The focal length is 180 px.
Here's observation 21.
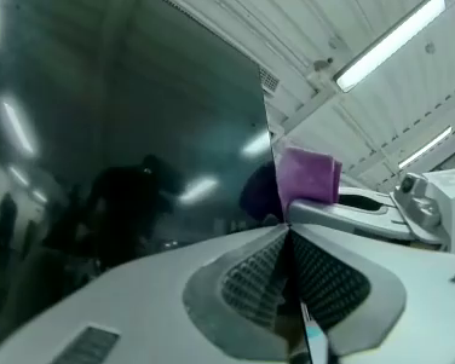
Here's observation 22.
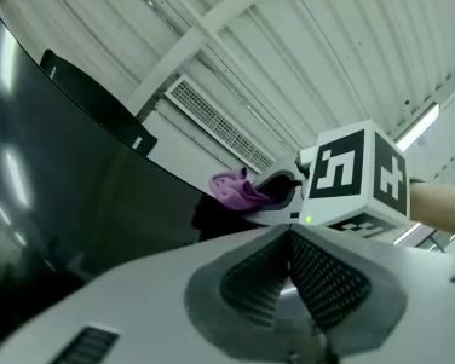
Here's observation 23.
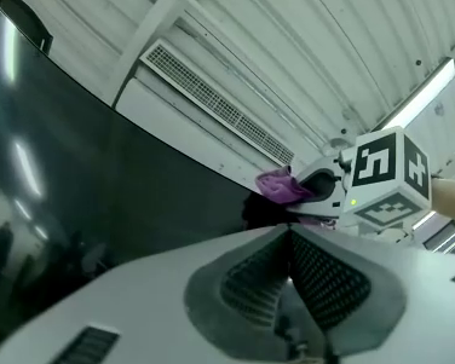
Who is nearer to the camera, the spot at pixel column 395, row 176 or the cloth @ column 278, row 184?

the spot at pixel column 395, row 176

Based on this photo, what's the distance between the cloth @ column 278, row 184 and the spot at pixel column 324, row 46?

131.4 centimeters

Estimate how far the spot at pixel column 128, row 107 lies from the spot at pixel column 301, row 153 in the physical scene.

143.4 centimeters

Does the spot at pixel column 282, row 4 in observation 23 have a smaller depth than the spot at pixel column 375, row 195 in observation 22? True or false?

false

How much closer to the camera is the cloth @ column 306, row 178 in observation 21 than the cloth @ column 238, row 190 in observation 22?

7.7 centimeters

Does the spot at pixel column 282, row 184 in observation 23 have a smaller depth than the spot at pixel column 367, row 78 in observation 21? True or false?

true

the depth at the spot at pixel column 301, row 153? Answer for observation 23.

160.5 centimeters

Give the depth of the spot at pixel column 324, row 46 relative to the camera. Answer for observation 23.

93.0 centimeters

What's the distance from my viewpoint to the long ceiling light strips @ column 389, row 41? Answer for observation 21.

67.3 centimeters

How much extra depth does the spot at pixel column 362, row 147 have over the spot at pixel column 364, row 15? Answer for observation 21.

153.3 centimeters

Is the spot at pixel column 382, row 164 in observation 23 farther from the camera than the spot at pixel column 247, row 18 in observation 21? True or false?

false

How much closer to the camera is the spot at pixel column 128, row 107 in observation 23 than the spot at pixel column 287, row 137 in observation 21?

67.4 centimeters

